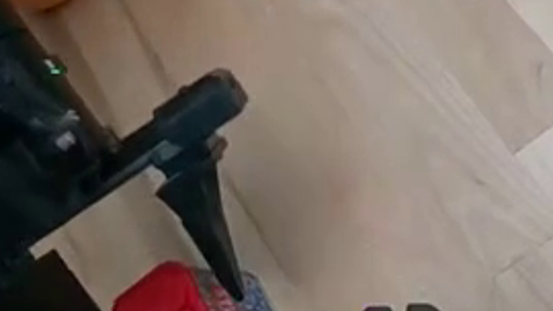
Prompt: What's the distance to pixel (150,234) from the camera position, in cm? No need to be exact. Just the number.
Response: 43

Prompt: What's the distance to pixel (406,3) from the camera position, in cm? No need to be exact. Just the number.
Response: 38

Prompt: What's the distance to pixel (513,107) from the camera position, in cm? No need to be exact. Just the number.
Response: 34

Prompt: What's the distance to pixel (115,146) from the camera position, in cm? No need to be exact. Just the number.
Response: 30

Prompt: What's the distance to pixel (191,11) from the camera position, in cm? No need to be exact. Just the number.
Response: 45

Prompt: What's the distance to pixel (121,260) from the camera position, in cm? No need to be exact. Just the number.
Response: 43

